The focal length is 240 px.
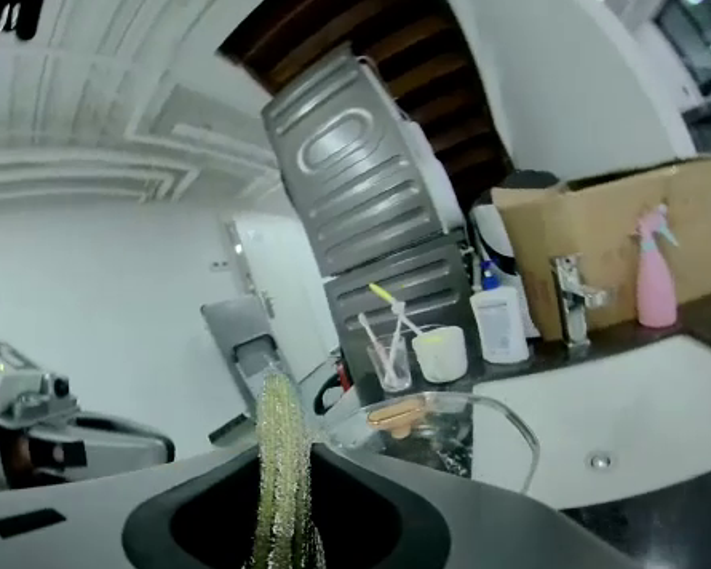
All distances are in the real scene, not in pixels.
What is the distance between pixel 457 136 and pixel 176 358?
9.481 feet

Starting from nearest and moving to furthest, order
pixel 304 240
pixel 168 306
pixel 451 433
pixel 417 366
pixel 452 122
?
pixel 451 433, pixel 417 366, pixel 168 306, pixel 452 122, pixel 304 240

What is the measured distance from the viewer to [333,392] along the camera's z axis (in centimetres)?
163.7

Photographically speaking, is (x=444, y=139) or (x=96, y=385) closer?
(x=96, y=385)

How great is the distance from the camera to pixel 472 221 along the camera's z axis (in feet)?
5.056

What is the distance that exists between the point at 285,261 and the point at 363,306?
2.406m

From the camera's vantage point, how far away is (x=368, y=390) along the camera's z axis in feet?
1.722

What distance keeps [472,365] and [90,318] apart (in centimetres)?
207.1

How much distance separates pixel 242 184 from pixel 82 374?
2.528 m

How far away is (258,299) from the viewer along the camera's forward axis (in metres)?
2.281

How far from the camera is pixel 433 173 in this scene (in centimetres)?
80.1

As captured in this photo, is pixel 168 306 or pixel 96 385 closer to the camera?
pixel 96 385

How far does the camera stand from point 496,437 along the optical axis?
25.2cm

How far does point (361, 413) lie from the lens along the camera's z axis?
15.78 inches

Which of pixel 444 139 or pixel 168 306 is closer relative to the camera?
pixel 168 306

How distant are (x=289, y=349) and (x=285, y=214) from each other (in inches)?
78.04

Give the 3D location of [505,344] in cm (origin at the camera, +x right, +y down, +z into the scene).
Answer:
(29.7, 10.6, 44.5)

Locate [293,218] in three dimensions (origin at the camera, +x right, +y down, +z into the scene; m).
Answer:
(-0.911, -1.025, 3.562)

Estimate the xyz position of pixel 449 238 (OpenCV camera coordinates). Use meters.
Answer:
(0.297, -0.145, 0.770)

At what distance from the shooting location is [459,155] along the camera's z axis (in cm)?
210.1

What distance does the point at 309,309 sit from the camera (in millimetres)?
3152

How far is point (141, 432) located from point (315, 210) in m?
0.906

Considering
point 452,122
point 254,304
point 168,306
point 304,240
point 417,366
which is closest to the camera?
point 417,366
